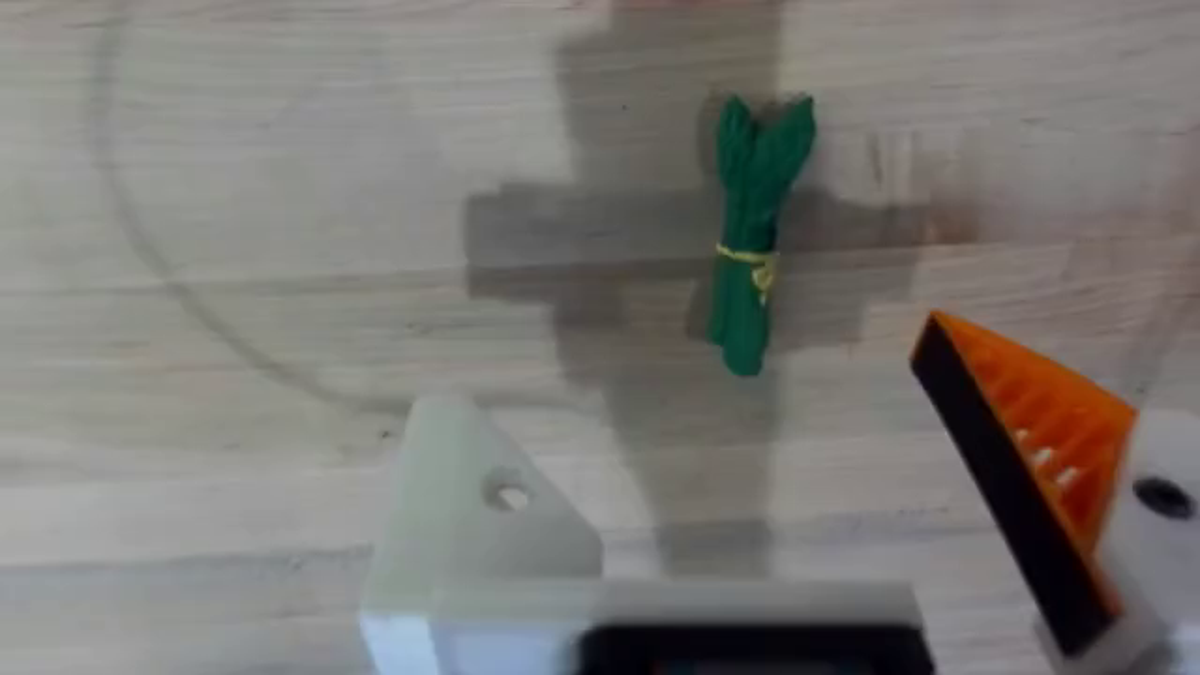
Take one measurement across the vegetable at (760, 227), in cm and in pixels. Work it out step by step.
Physical span: about 10.3 cm
Opposite edges: (752, 376), (767, 103)
Span in pixels = sqrt((767 - 752)^2 + (376 - 103)^2) = 273 px
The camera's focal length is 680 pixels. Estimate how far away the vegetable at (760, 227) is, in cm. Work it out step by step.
Depth = focal length * physical span / span in pixels = 680 * 10.3 / 273 = 25.7 cm
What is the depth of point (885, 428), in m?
0.304
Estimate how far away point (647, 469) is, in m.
0.306
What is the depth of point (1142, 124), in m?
0.264
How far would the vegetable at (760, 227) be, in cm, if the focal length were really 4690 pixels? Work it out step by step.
Depth = focal length * physical span / span in pixels = 4690 * 10.3 / 273 = 176.9 cm
